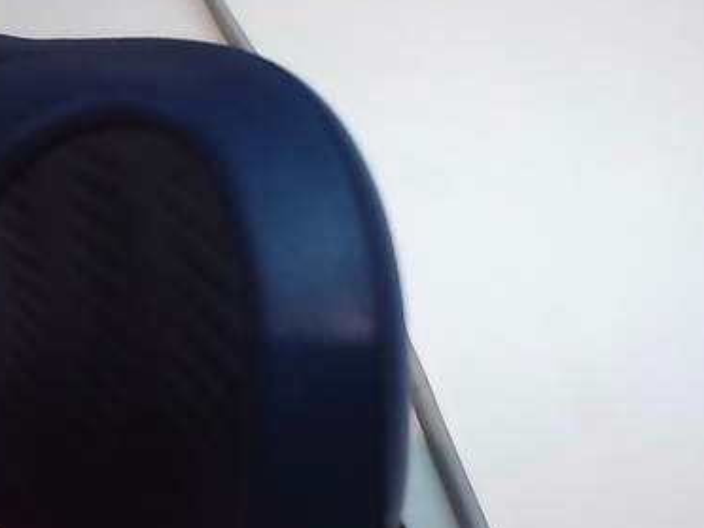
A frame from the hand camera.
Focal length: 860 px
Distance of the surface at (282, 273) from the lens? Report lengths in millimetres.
Approximately 87 mm.
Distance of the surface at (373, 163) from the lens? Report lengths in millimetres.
Approximately 315 mm.
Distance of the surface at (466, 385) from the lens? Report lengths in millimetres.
Approximately 275 mm.
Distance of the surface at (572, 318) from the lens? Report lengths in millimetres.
Approximately 281 mm.
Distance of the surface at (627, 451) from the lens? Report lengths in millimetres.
Approximately 261 mm.
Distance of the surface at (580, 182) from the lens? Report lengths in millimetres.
Approximately 302 mm.
